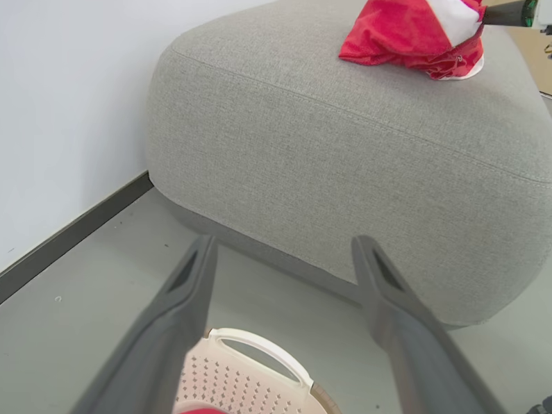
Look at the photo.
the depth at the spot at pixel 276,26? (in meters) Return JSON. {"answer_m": 0.451}
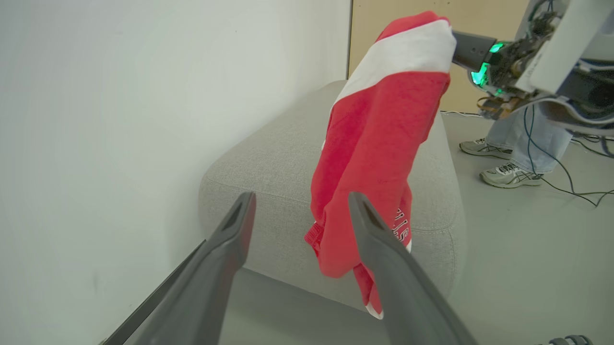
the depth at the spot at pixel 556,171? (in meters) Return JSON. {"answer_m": 1.017}
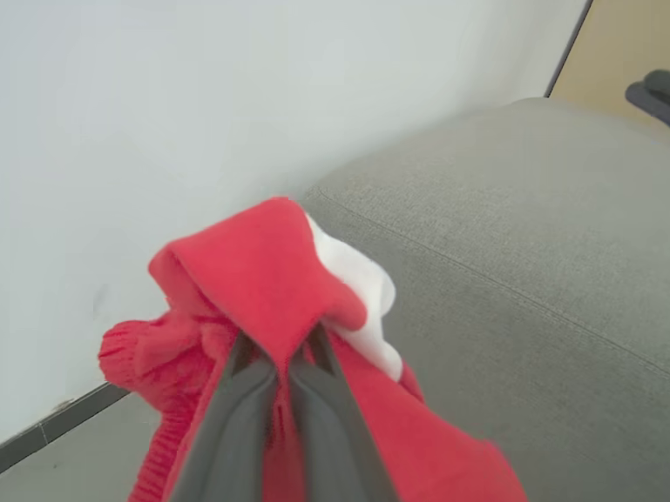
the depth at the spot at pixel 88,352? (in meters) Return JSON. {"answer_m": 0.489}
